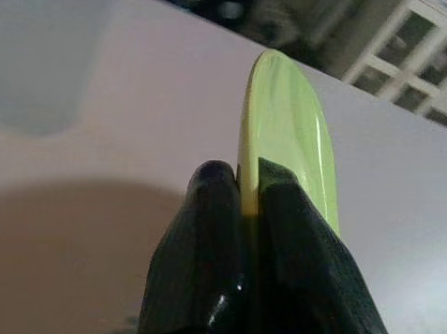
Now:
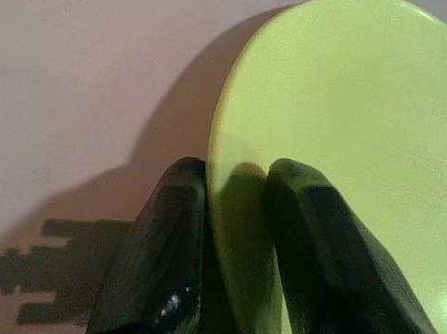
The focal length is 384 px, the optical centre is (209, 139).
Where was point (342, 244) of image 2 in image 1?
on the gripper
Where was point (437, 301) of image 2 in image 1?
out of view
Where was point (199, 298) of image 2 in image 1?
on the gripper
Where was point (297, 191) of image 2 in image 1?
on the gripper
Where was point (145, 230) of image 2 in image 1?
on the gripper
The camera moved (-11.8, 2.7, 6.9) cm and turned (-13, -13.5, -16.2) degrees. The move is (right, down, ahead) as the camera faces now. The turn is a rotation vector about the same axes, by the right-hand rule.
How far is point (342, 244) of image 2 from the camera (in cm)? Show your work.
Match in image 1: it moves with the camera, so can't triangulate
Depth ≈ 6.5 cm
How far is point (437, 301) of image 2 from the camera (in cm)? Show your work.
Match in image 1: out of view, so can't triangulate
Depth ≈ 12.6 cm
